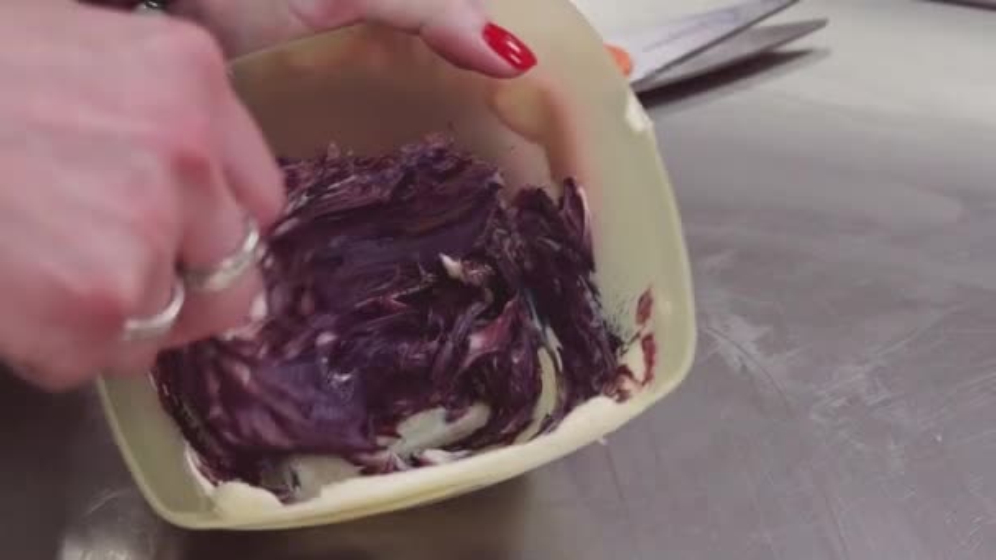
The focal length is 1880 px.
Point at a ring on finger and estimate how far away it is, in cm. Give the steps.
Pixel: (226, 264)
Opposite edges: (192, 290), (261, 239)
Size in pixels = √((261 - 192)² + (290 - 239)²) = 86 px
Physical size ≈ 2.0 cm
Distance = focal length × physical size / size in pixels = 1880 × 2.0 / 86 = 43.7 cm
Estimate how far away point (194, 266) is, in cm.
43.3
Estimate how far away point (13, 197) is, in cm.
38.7
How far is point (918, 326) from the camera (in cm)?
60.8
